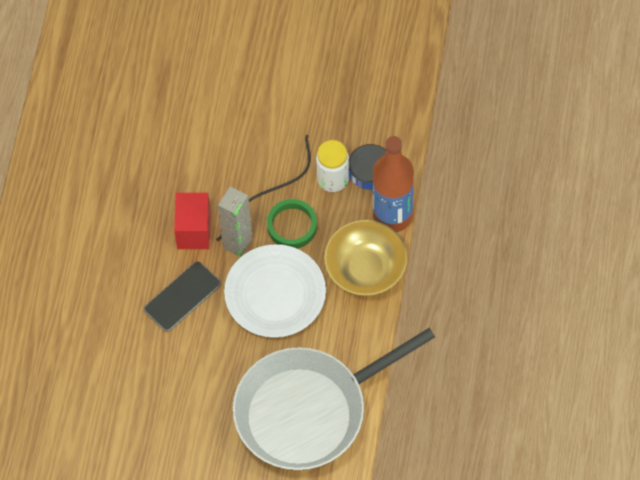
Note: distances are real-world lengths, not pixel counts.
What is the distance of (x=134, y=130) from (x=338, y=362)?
646mm

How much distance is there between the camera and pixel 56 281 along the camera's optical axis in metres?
5.144

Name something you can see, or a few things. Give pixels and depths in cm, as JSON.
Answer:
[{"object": "plate", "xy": [275, 290], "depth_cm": 512.3}, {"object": "box", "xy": [235, 221], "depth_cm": 501.5}]

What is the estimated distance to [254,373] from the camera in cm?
502.1

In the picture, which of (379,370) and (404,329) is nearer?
(379,370)

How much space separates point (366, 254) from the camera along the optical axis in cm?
515.1

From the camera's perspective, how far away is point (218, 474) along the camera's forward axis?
497.4 cm

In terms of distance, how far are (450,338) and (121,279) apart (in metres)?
1.141

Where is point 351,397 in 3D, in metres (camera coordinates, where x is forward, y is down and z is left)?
(5.012, 0.291, -0.058)

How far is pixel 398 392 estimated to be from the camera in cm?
600.5

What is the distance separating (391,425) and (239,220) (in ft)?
3.575

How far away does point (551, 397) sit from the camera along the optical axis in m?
5.993

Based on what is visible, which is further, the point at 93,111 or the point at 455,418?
the point at 455,418

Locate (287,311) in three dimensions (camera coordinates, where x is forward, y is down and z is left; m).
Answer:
(5.105, 0.135, 0.061)

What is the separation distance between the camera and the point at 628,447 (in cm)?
594.0

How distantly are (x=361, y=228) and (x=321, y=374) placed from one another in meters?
0.299

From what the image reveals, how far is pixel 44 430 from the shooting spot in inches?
197.52

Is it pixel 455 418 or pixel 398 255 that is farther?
pixel 455 418
